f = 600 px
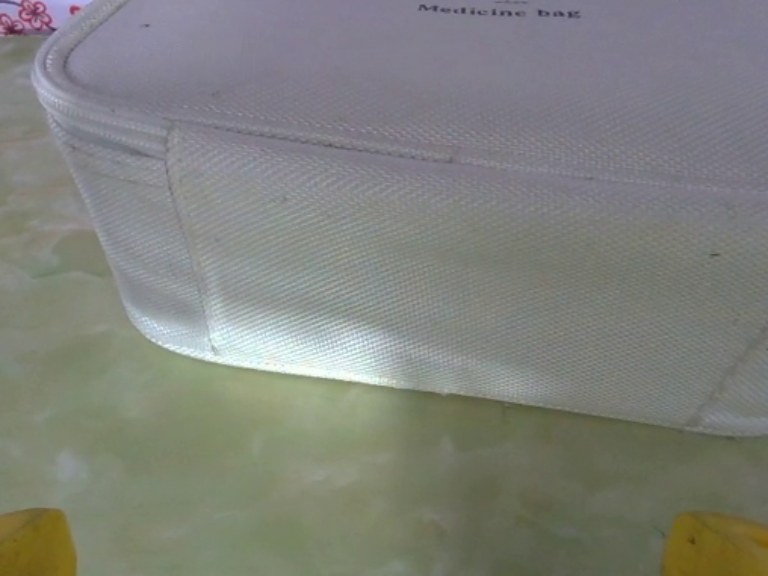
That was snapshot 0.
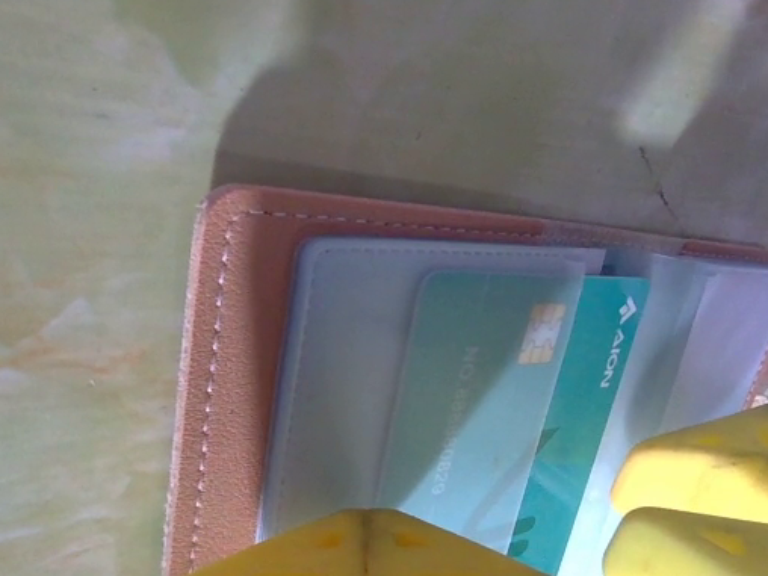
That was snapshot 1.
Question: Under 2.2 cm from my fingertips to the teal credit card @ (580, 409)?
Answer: no

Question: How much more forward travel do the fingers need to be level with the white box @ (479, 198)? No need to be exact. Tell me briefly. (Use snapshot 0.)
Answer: The white box @ (479, 198): 7 cm.

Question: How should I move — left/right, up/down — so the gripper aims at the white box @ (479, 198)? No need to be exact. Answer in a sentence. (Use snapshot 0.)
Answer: Jog 3 cm right and 3 cm up.

